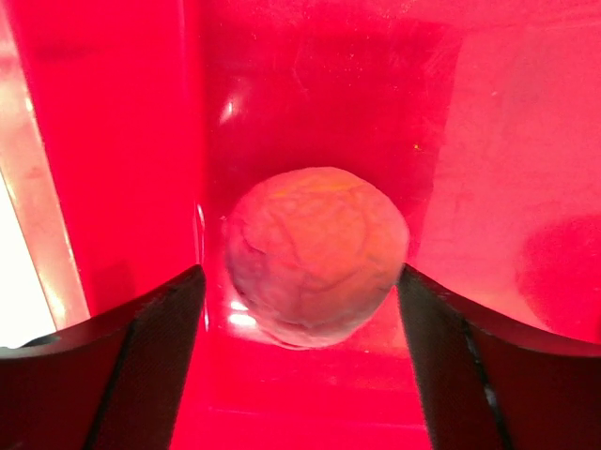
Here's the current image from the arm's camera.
### Estimate the camera's range to the pink-orange fruit @ (316, 254). Roughly is fine.
About 125 millimeters.

### How far from the camera would you say the red tray @ (104, 141) is? Roughly is fine.
About 99 millimeters.

### Find the distance between the spot at (187, 68) and the camera. Roughly is fine.
About 136 millimeters.

